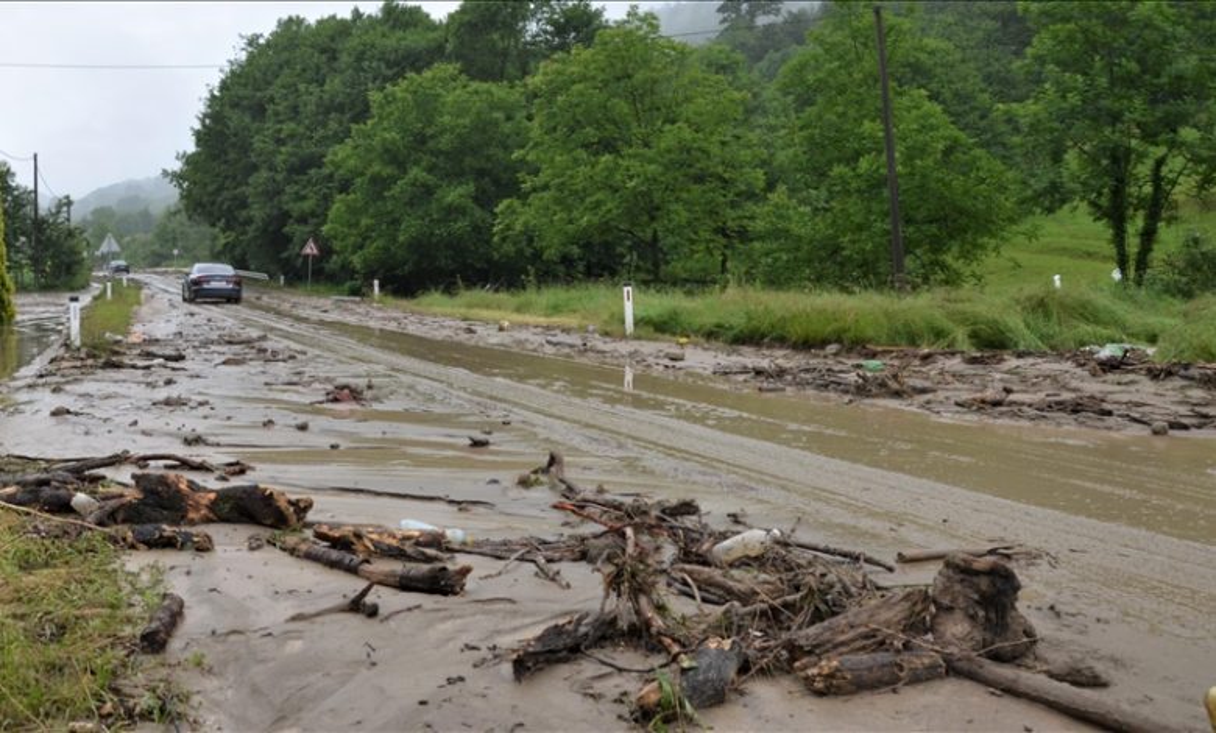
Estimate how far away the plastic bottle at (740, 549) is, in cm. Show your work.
Opposite edges: (708, 558), (782, 533)
True size ≈ 41.3 cm
Size in pixels = √((782 - 708)² + (558 - 533)²) = 78 px
Focal length ≈ 970 px
Distance from the camera = focal length × true size / size in pixels = 970 × 41.3 / 78 = 513.6 cm
